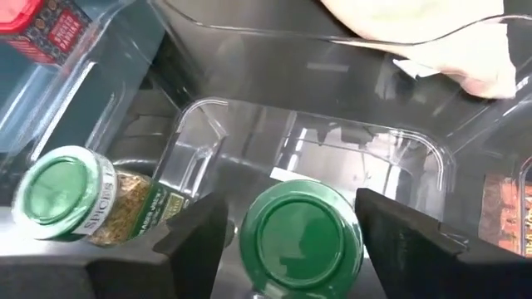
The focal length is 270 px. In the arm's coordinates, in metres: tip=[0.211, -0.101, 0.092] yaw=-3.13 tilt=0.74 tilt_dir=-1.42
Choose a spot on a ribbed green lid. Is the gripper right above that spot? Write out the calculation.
Ribbed green lid: pixel (301, 237)
Where the gripper would land: (293, 198)
Gap right in the picture ≈ 0.003 m
Gap up in the picture ≈ -0.016 m
Picture right, in the arm's axes = (cos(yaw), sin(yaw)) = (cos(-3.13), sin(-3.13)) = (-1.000, -0.012)
Picture up, in the arm's axes = (-sin(yaw), cos(yaw)) = (0.012, -1.000)
Move = gap right × picture right + gap up × picture up = 0.003 × (-1.000, -0.012) + (-0.016) × (0.012, -1.000) = (-0.003, 0.016) m
Target = tip + move = (0.211, -0.101) + (-0.003, 0.016) = (0.208, -0.085) m
Length of the move = √((-0.003)² + 0.016²) = 0.016 m
Lined up (within 0.02 m)? 0.016 < 0.02, so yes
